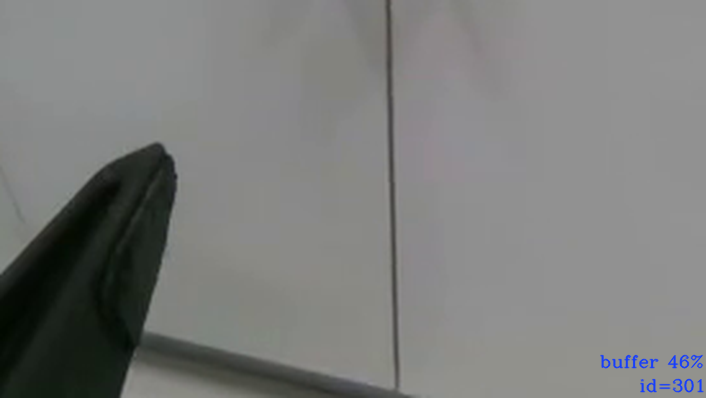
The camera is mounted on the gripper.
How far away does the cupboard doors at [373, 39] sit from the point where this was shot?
~0.572m
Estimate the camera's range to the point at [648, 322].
~0.659m
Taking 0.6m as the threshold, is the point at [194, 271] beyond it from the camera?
yes
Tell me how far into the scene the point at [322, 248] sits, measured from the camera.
~0.741m
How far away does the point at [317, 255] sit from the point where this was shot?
~0.749m
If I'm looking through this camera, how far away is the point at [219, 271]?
~0.819m
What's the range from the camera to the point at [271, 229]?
~0.748m
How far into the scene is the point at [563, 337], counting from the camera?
~0.708m
